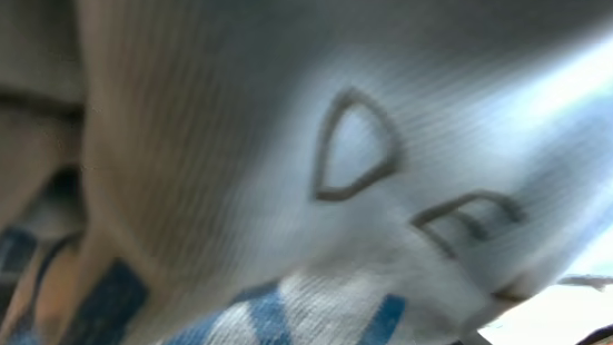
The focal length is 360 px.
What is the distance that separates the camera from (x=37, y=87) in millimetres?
56

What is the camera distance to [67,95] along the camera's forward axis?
0.186ft

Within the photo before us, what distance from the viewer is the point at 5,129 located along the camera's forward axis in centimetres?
5.9

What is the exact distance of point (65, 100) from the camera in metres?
0.06
